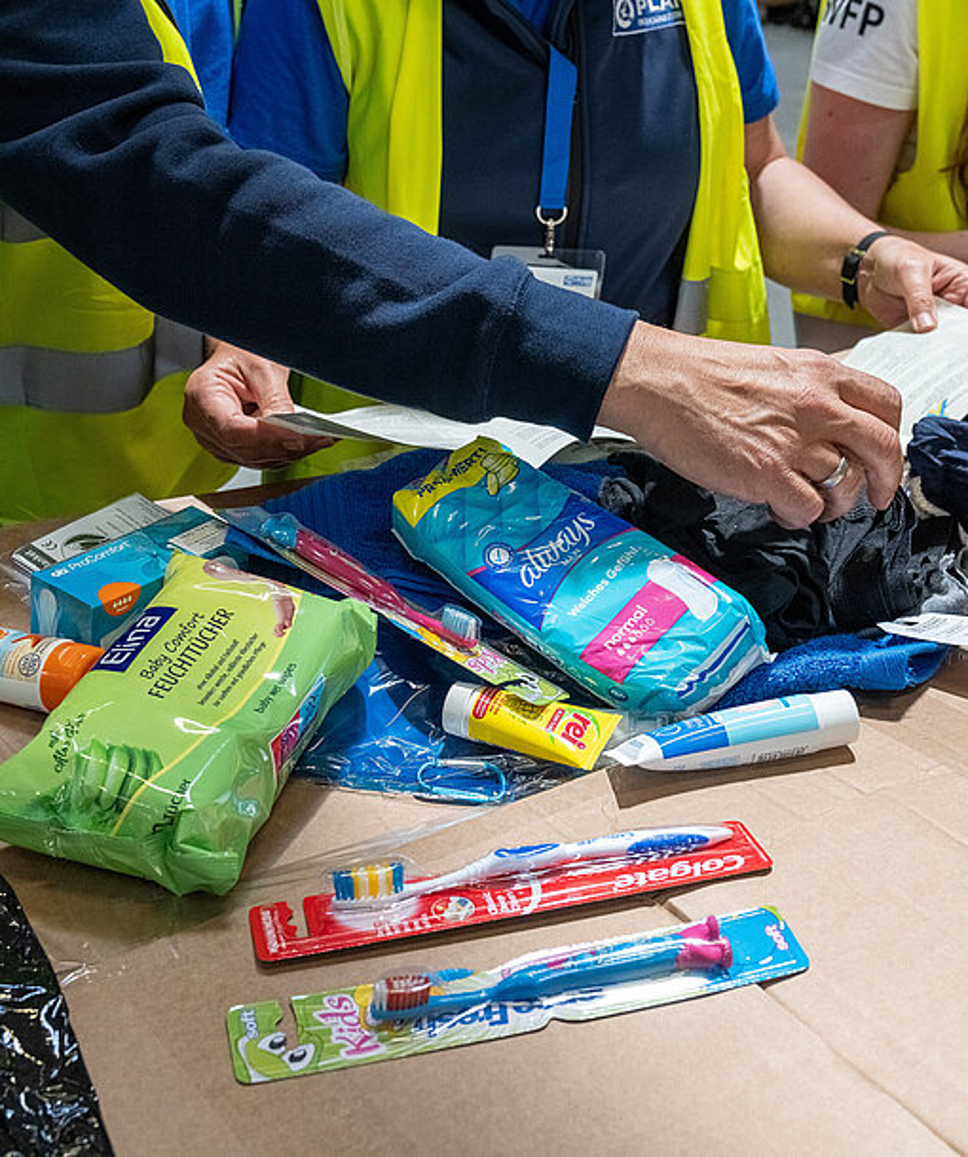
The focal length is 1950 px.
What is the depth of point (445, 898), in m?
1.039
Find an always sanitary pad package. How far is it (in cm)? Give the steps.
Position in the image: (579, 583)
Edge pixels: (412, 484), (739, 678)
Apparent size = sqrt((739 - 412)**2 + (678 - 484)**2) = 380 px
Real size ~ 22.8 cm
Distance from the camera = focal length * real size / apparent size = 1950 * 22.8 / 380 = 117.0 cm
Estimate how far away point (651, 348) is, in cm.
115.8
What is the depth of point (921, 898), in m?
1.043
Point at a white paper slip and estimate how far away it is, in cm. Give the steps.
Position in the image: (433, 429)
Edge pixels: (266, 418), (627, 440)
Apparent size = sqrt((627 - 266)**2 + (440 - 418)**2) = 362 px
Real size ~ 25.4 cm
Distance from the camera = focal length * real size / apparent size = 1950 * 25.4 / 362 = 136.8 cm
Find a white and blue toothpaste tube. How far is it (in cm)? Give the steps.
Position in the image: (744, 734)
Edge pixels: (600, 763), (858, 716)
Apparent size = sqrt((858 - 600)**2 + (763 - 716)**2) = 262 px
Real size ~ 15.2 cm
Distance from the camera = focal length * real size / apparent size = 1950 * 15.2 / 262 = 113.1 cm
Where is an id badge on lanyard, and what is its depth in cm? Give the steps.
Position in the image: (557, 194)
Edge pixels: (553, 46), (560, 287)
Apparent size = sqrt((560 - 553)**2 + (287 - 46)**2) = 241 px
Real size ~ 19.2 cm
Distance from the camera = focal length * real size / apparent size = 1950 * 19.2 / 241 = 155.4 cm
